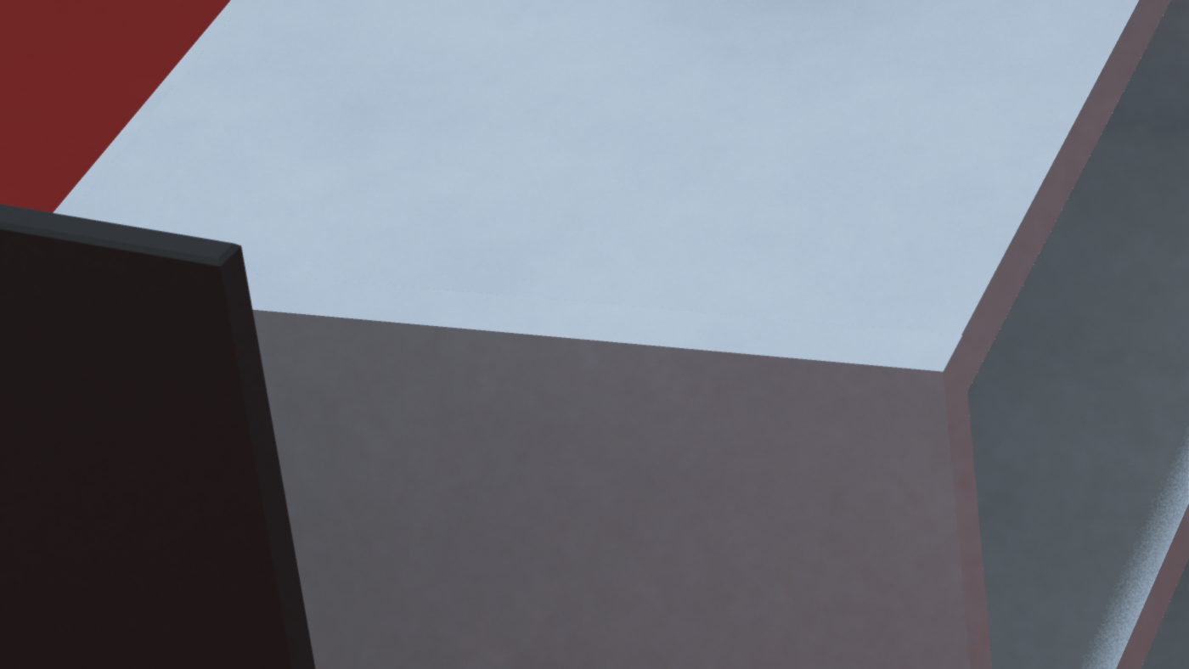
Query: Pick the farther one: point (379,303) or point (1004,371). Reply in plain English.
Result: From the camera's viewpoint, the farther of point (379,303) and point (1004,371) is point (1004,371).
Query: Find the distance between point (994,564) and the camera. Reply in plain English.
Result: The camera is separated from point (994,564) by 1.3 m.
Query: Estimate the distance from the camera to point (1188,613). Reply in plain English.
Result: As far as I can tell, point (1188,613) is 1.5 m from the camera.
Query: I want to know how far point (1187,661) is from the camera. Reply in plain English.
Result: Point (1187,661) sits 1.5 m from the camera.
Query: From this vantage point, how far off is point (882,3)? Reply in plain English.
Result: Along the camera's viewing axis, point (882,3) is 1.2 m out.
